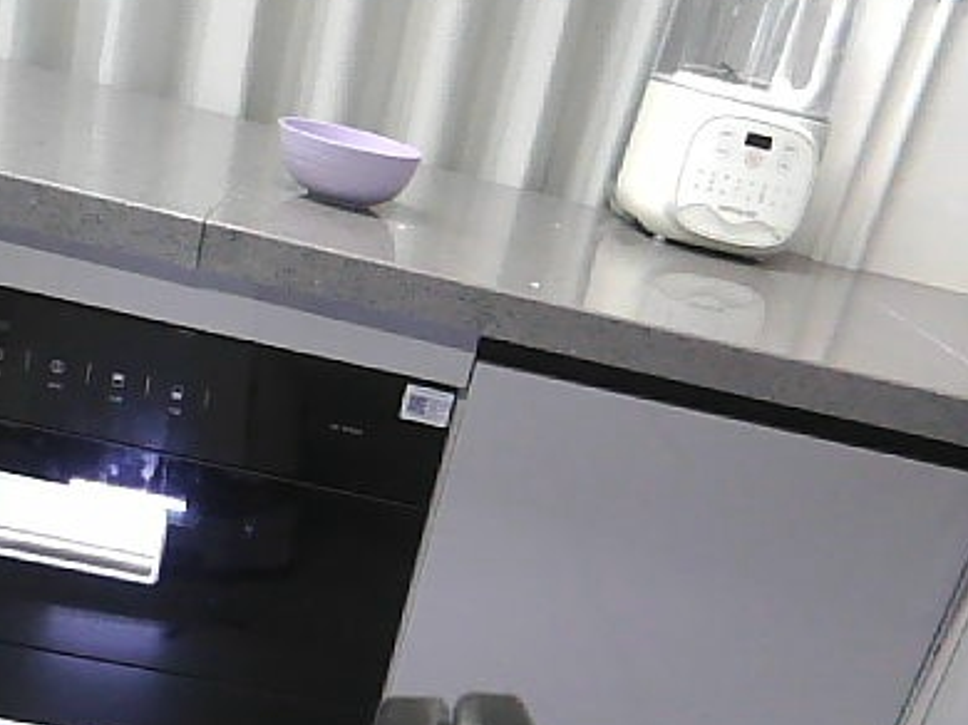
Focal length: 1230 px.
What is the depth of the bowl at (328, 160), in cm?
109.8
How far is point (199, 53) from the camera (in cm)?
153.9
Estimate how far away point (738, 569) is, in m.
1.09
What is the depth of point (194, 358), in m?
1.01
